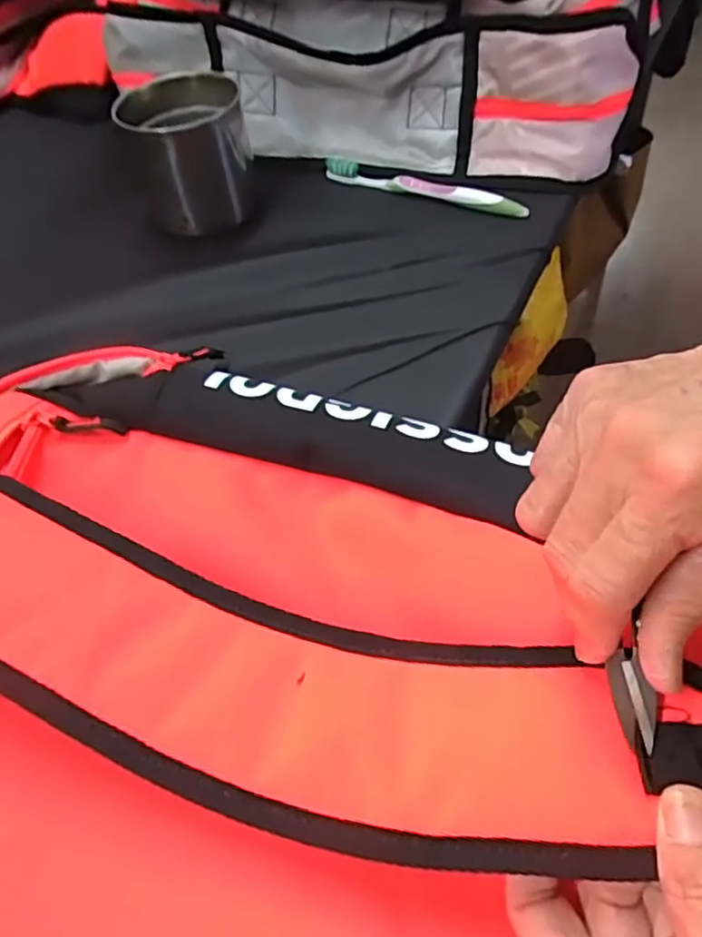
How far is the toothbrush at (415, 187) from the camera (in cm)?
55.6
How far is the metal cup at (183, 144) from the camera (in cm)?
54.8
